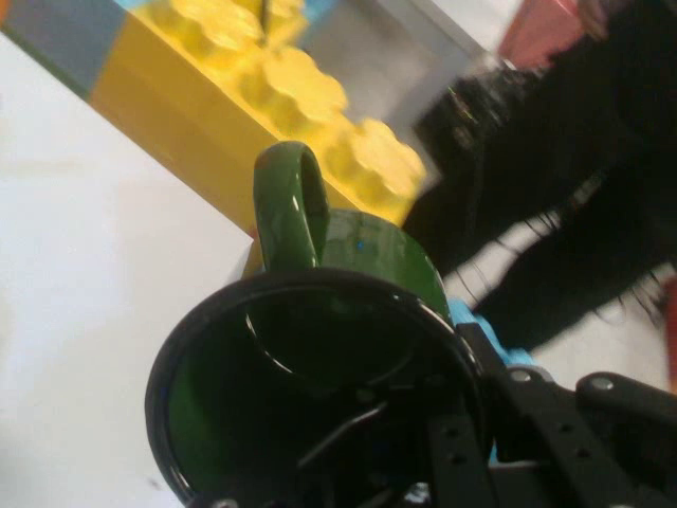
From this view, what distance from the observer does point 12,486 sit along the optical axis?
36.5cm

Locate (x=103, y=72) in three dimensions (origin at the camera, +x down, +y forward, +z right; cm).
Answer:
(-24.2, 86.6, -31.7)

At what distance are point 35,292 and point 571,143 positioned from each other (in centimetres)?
68.6

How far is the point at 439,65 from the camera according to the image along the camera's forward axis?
4.011 ft

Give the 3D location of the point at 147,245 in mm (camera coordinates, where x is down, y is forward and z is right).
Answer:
(-6, 504, -151)

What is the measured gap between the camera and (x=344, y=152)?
857 millimetres

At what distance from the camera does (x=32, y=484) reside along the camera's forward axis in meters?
0.372

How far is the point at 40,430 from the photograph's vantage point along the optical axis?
390mm

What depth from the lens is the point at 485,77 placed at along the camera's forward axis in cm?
199.8

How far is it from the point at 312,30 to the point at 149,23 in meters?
0.387

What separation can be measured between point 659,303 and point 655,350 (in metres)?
0.283

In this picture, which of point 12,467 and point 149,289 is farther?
point 149,289

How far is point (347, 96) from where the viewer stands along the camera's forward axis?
6.393 ft

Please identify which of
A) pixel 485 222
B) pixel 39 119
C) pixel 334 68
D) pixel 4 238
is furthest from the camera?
pixel 334 68

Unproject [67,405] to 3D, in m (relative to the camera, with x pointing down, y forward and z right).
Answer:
(0.096, 0.406, -0.171)

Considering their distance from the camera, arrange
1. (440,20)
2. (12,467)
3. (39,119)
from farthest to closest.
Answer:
(440,20) → (39,119) → (12,467)

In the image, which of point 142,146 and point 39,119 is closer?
point 39,119

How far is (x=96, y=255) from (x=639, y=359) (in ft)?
6.779

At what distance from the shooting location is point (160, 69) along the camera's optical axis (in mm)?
835

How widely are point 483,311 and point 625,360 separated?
1.172 m

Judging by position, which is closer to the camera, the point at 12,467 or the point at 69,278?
the point at 12,467

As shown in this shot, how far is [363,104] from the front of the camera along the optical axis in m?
1.979

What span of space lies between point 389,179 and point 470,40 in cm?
47.2
